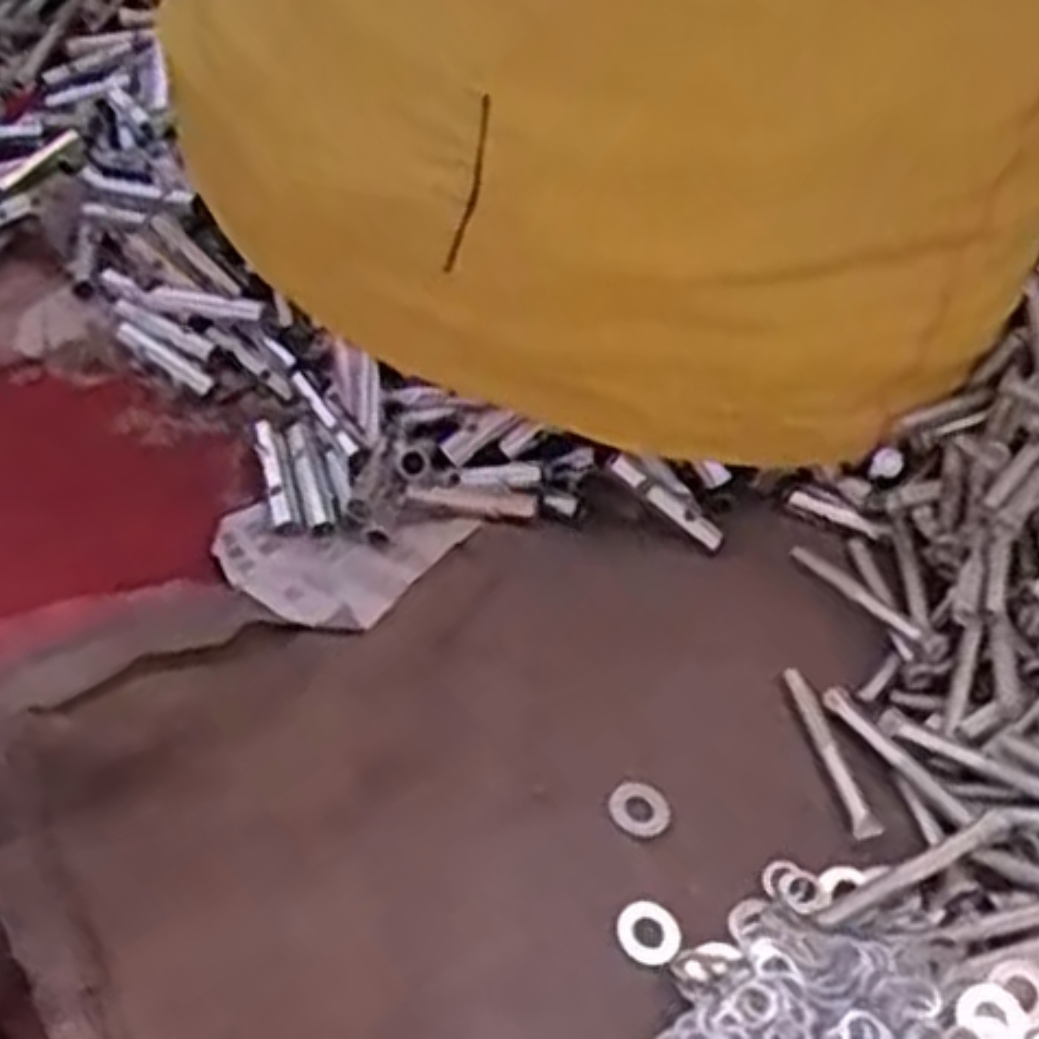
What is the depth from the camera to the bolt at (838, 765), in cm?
40.2
